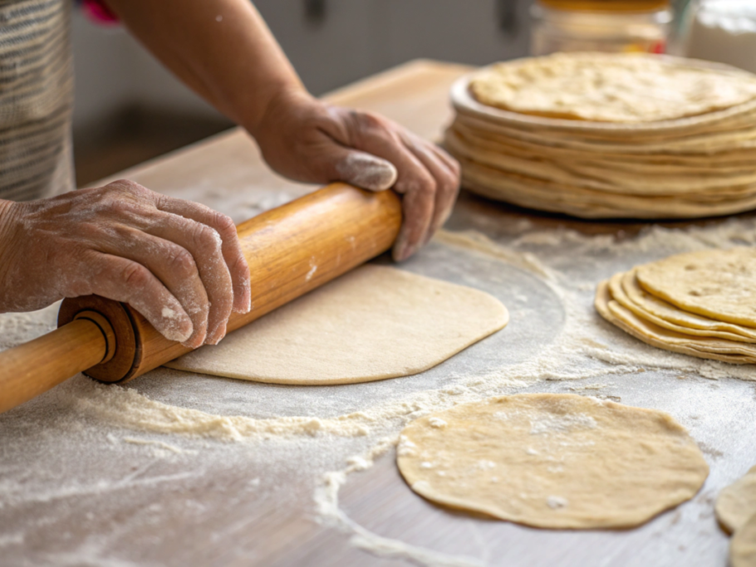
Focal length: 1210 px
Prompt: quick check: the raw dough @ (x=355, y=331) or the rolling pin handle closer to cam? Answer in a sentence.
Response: Of the raw dough @ (x=355, y=331) and the rolling pin handle, nearest the camera position is the rolling pin handle.

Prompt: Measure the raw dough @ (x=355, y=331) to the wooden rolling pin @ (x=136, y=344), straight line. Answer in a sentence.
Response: A string stretched from the raw dough @ (x=355, y=331) to the wooden rolling pin @ (x=136, y=344) would measure 13.2 centimetres.

